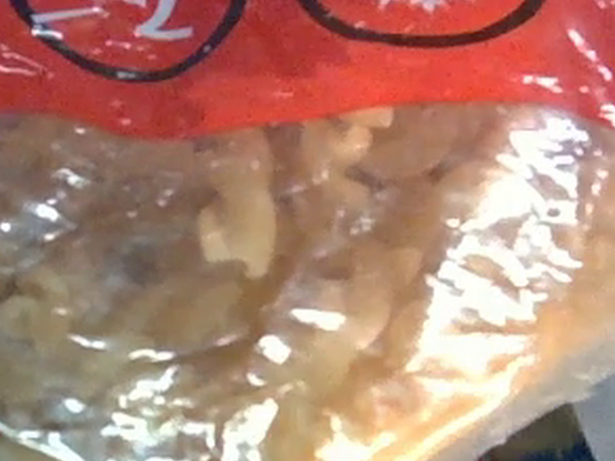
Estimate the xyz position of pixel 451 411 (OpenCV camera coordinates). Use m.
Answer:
(0.012, 0.016, 0.072)

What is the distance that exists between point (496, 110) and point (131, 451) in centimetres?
5.1

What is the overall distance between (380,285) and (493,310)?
11 millimetres

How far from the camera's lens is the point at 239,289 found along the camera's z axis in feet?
0.227

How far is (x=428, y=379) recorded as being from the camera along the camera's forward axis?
7.2 cm

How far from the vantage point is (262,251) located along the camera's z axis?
72 millimetres

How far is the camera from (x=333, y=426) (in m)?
0.067

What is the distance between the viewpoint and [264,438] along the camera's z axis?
6.4cm

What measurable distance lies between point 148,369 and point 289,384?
1.2cm

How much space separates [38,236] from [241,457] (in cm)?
2.5

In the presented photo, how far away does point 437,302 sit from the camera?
7.6 centimetres

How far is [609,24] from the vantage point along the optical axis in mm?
97

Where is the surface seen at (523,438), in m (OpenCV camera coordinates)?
(0.137, 0.134, 0.545)

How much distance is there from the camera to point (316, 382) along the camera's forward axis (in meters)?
0.068

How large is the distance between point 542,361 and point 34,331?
0.046 meters

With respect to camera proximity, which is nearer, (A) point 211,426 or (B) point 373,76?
(A) point 211,426

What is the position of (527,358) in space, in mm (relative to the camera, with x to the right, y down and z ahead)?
(20, 12, 78)

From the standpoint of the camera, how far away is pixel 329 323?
0.231ft

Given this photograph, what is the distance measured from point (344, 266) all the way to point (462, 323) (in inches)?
0.47
